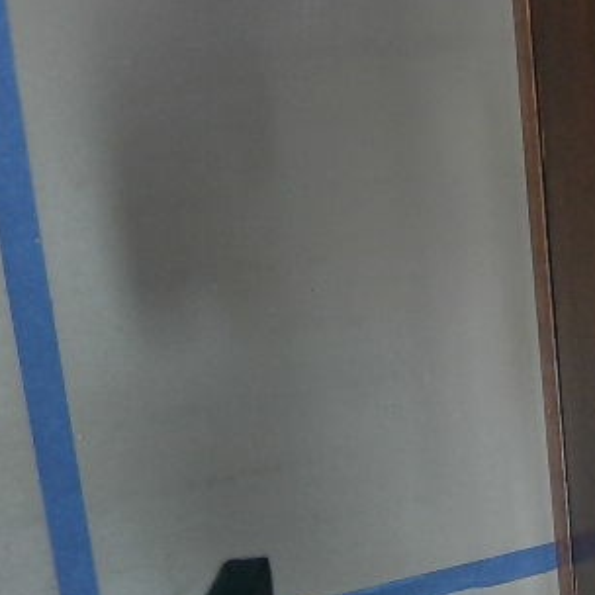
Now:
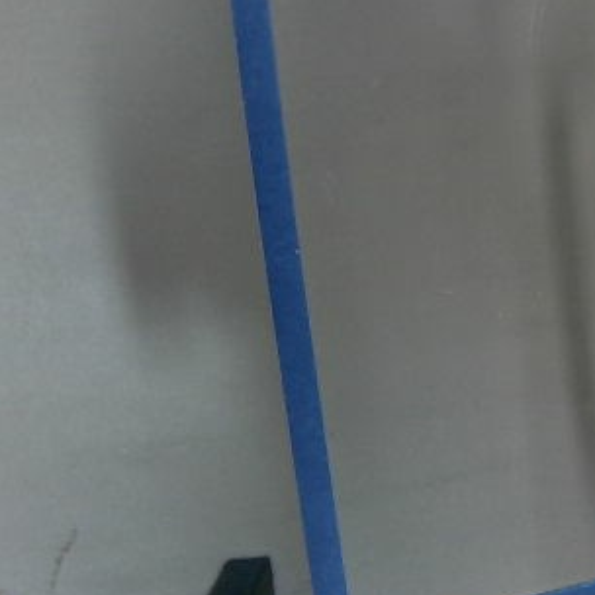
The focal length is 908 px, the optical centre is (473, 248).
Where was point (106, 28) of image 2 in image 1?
out of view
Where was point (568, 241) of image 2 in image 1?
[348, 234]
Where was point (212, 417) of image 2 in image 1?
out of view
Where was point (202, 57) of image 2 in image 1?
out of view
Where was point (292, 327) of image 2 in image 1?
[33, 321]
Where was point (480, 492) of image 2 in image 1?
[250, 495]
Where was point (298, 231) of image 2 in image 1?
[39, 219]
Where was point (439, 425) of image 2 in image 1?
[203, 426]
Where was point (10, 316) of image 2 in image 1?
out of view
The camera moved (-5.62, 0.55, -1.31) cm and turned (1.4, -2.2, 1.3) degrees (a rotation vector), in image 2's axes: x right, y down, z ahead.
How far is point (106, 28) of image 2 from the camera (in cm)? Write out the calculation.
In image 1: out of view, so can't triangulate
Depth: about 23.8 cm
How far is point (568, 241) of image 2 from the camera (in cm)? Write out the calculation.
In image 1: (348, 234)
Lens distortion: small
Without the rotation = (348, 234) rotated by (-1.4, 2.2, -1.3) degrees = (383, 259)
Disparity in x = 383 - 568 = -185 px
Pixels from centre = 383 - 473 = -90 px
Depth = (focal length * move right - pixels from centre * move ahead) / disparity = (908 * (-5.62) - (-90) * (-1.31)) / (-185) = (-5102.96 - 117.9) / (-185) = -5220.86 / (-185) = 28.2 cm
